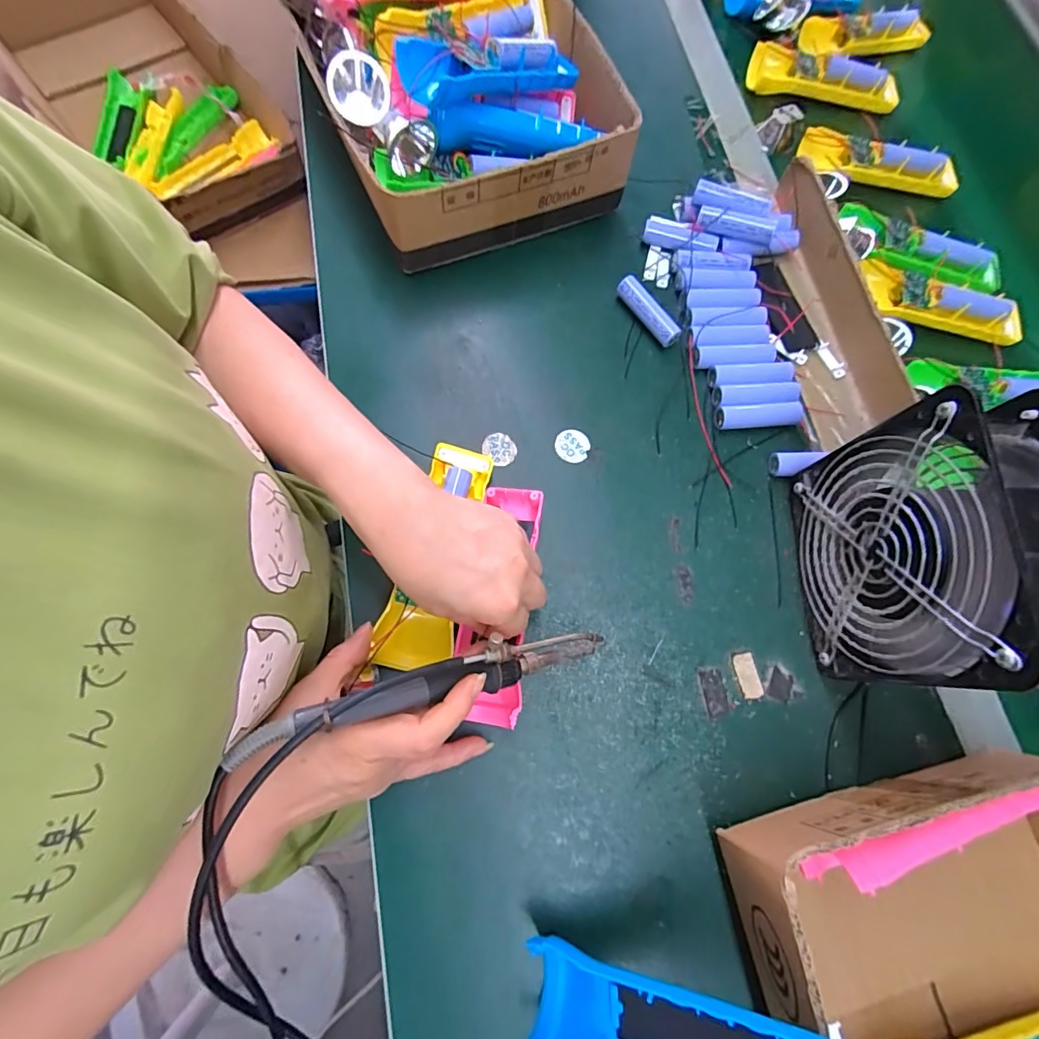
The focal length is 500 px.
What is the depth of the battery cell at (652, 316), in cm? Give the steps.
Edge pixels: (620, 281), (675, 342)
True span across the view ≈ 6.8 cm
Span in pixels = √((675 - 620)² + (342 - 281)²) = 82 px
Distance from the camera = focal length · true span / span in pixels = 500 · 6.8 / 82 = 41.5 cm
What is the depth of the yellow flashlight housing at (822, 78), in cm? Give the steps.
Edge pixels: (746, 68), (899, 93)
True span across the view ≈ 15.7 cm
Span in pixels = √((899 - 746)² + (93 - 68)²) = 155 px
Distance from the camera = focal length · true span / span in pixels = 500 · 15.7 / 155 = 50.6 cm
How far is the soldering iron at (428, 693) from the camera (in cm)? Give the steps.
Edge pixels: (221, 760), (597, 635)
True span across the view ≈ 20.5 cm
Span in pixels = √((597 - 221)² + (760 - 635)²) = 396 px
Distance from the camera = focal length · true span / span in pixels = 500 · 20.5 / 396 = 25.9 cm
